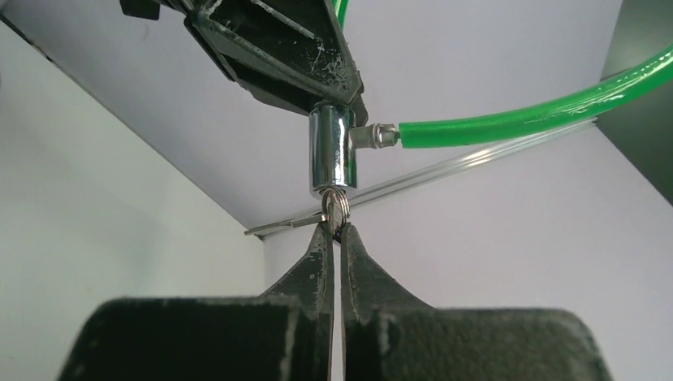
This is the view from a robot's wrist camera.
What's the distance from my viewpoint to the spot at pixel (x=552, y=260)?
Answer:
73.9 centimeters
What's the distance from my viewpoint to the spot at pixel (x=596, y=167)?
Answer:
81.5 centimeters
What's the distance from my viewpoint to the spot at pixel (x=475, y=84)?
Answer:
75.5 centimeters
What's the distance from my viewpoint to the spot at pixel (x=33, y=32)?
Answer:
55.5 centimeters
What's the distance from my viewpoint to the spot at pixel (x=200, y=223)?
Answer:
74.6 centimeters
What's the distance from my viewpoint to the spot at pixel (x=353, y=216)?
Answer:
98.1 centimeters
